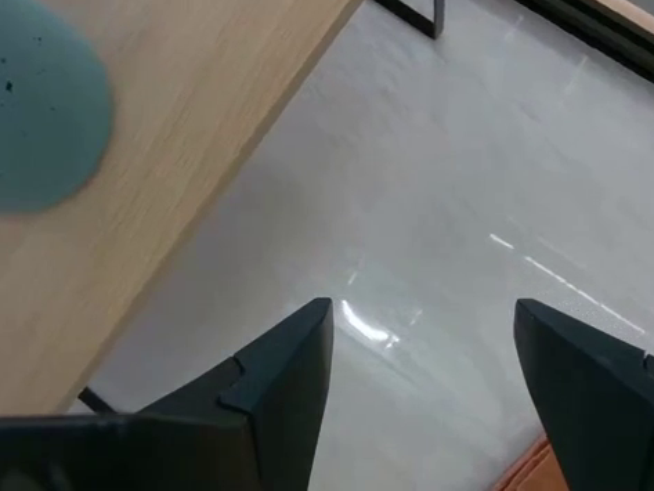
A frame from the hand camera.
in-plane offset from the tool axis to the teal mug at x=31, y=85	left by 14.4 centimeters, up by 5.3 centimeters
depth reading for the teal mug at x=31, y=85	16.3 centimeters
